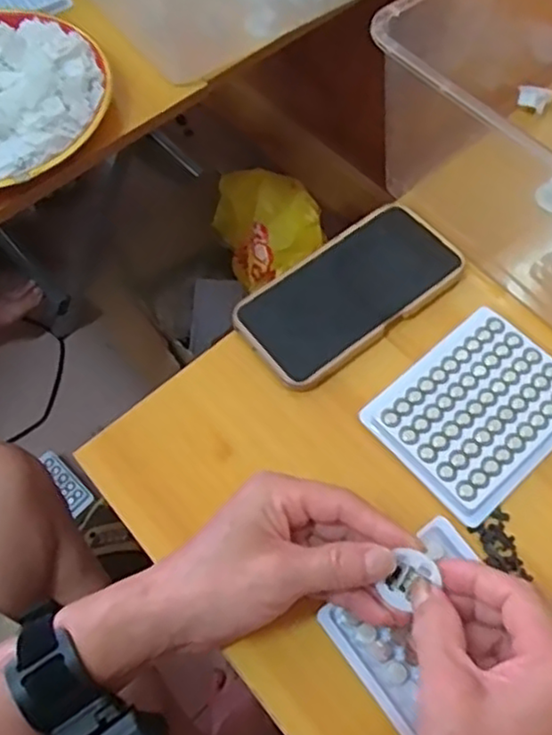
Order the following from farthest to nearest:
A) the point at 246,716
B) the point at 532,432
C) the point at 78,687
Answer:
the point at 246,716 → the point at 532,432 → the point at 78,687

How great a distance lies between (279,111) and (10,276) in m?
0.49

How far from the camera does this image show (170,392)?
46.0 cm

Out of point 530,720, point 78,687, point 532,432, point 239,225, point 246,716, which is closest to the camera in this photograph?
point 530,720

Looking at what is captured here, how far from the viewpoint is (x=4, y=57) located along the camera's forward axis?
508 millimetres

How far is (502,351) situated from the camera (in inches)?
18.41

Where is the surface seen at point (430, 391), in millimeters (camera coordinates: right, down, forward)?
(100, 15, 454)

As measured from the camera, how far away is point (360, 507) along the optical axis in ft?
1.22

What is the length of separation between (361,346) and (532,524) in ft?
0.49

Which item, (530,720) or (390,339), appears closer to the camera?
(530,720)

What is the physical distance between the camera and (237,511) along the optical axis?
1.190 ft

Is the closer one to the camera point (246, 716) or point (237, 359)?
point (237, 359)

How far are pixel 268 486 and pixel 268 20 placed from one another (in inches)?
17.34

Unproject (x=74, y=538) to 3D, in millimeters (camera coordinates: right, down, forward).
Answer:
(-178, 150, 599)

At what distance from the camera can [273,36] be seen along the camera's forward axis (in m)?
0.59

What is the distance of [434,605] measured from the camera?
1.129ft

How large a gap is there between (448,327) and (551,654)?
237 mm

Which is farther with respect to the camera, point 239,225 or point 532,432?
point 239,225

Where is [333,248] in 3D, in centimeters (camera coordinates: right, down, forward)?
(4.2, -8.8, 49.5)

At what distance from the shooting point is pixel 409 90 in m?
0.46

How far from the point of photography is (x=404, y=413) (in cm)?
44.7

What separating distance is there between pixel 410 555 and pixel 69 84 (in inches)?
17.13

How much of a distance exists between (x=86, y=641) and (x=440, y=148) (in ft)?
1.34
